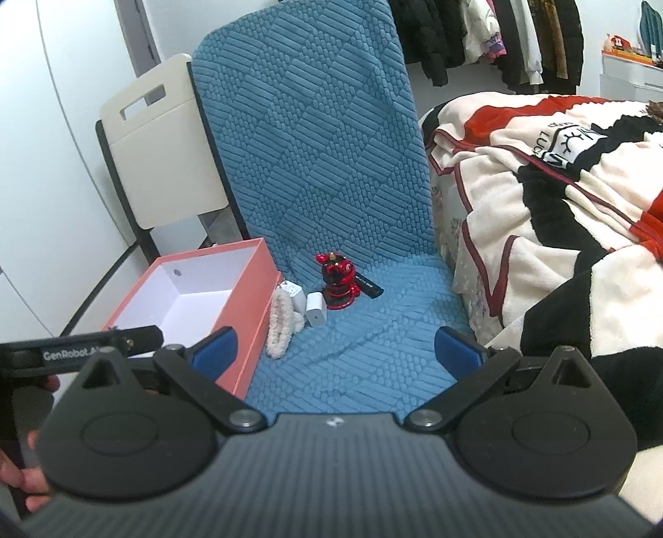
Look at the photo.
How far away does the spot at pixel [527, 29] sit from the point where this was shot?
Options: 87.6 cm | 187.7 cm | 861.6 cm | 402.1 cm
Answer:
87.6 cm
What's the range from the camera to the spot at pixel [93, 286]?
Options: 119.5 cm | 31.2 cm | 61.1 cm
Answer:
61.1 cm
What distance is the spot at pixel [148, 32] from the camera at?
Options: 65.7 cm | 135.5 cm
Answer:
135.5 cm
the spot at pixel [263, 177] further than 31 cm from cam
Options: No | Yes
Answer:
Yes
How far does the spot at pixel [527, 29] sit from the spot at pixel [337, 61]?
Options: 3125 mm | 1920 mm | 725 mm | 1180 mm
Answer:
1180 mm
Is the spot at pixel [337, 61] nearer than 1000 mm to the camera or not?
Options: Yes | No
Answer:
Yes
